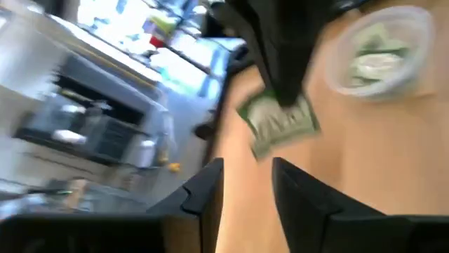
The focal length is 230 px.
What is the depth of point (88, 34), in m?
3.729
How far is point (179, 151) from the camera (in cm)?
287.0
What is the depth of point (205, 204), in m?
0.062
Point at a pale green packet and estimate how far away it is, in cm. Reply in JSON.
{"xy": [279, 125], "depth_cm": 14.3}
